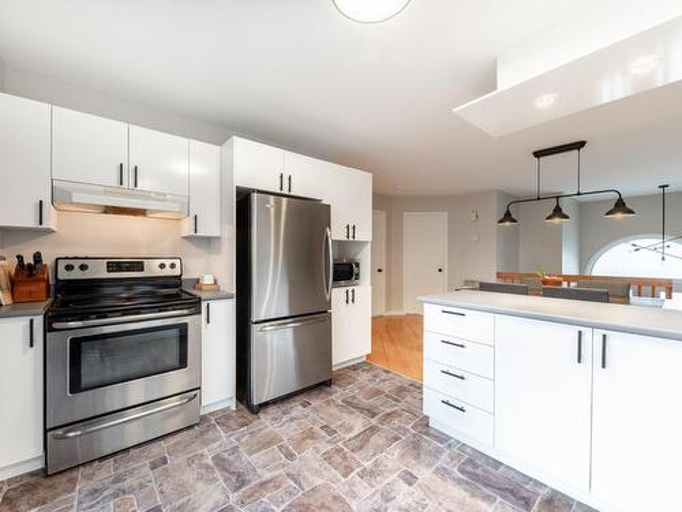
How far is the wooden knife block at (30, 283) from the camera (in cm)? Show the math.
Endpoints: (27, 265), (27, 303)
Actual span ≈ 22.9 cm
Span in the image = 303 − 265 = 38 px
Focal length ≈ 310 px
Distance = focal length × actual span ÷ span in the image = 310 × 22.9 ÷ 38 = 186.8 cm
